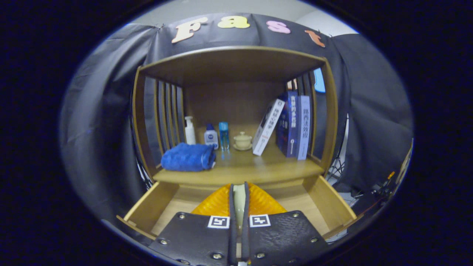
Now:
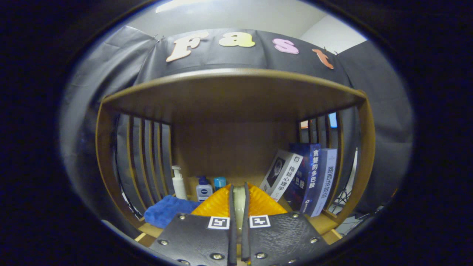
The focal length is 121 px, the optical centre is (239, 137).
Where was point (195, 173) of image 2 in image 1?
[203, 122]
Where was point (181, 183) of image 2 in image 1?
[192, 131]
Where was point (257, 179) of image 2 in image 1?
[253, 127]
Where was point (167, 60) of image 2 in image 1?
[172, 41]
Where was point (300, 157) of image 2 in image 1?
[283, 102]
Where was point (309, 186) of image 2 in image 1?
[291, 125]
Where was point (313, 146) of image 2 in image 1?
[290, 92]
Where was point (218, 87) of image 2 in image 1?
[223, 55]
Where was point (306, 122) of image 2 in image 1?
[290, 81]
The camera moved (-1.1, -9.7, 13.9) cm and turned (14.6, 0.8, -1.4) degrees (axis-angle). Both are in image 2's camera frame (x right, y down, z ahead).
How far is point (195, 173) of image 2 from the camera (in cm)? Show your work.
Match in image 1: (203, 122)
Lens distortion: too large to triangulate
Depth by eye ≈ 45.9 cm
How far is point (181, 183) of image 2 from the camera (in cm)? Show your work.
Match in image 1: (192, 131)
Lens distortion: too large to triangulate
Depth by eye ≈ 37.9 cm
